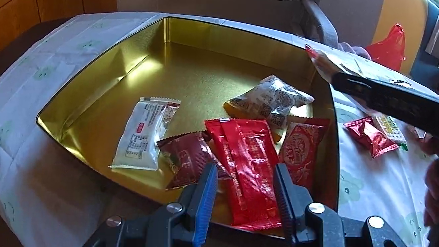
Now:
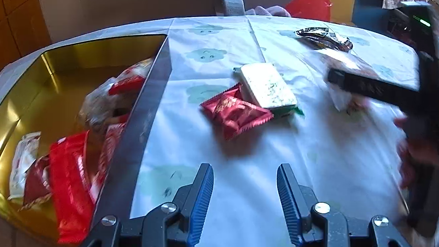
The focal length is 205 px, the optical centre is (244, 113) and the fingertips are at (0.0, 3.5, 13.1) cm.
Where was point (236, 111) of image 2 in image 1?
[377, 137]
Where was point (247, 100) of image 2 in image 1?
[380, 130]
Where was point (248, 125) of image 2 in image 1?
[384, 150]
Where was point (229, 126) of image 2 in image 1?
[375, 148]
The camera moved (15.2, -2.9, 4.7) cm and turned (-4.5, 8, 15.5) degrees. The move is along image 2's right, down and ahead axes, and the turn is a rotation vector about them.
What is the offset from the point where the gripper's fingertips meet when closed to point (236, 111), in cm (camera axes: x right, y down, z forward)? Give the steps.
Same point in image 1: (377, 137)
Lens distortion: too large to triangulate
Depth by eye ≈ 20.6 cm
Right of the camera = (x − centre x) × depth / focal length = (236 − 244) × 20.6 / 205 = -0.8 cm
Down from the camera = (y − centre y) × depth / focal length = (111 − 113) × 20.6 / 205 = -0.2 cm
From the fingertips = (right, down, depth) − fingertips = (-0.8, -0.2, 20.6) − (0.0, 3.5, 13.1) = (-0.8, -3.7, 7.5) cm
Between the fingers? no
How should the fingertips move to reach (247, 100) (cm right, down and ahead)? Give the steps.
Same point in image 1: (380, 130)
Lens distortion: too large to triangulate
Depth by eye ≈ 23.4 cm
Right of the camera = (x − centre x) × depth / focal length = (247 − 244) × 23.4 / 205 = 0.3 cm
Down from the camera = (y − centre y) × depth / focal length = (100 − 113) × 23.4 / 205 = -1.5 cm
From the fingertips = (right, down, depth) − fingertips = (0.3, -1.5, 23.4) − (0.0, 3.5, 13.1) = (0.3, -5.0, 10.3) cm
Between the fingers? no
